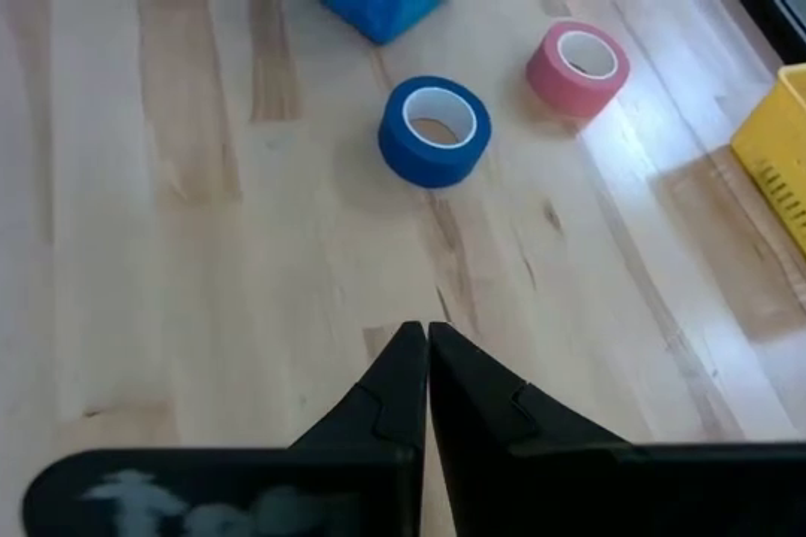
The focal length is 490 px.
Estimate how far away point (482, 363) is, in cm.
8.3
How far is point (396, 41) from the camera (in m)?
0.320
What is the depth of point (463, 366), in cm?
8.2
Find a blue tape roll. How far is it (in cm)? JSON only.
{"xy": [433, 164], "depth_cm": 26.0}
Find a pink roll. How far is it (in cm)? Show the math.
Location: (579, 66)
Edges: (552, 108), (603, 32)
Size in pixels = √((603 − 552)² + (108 − 32)²) = 92 px
True size ≈ 6.4 cm
Depth = focal length × true size ÷ size in pixels = 490 × 6.4 ÷ 92 = 34.1 cm
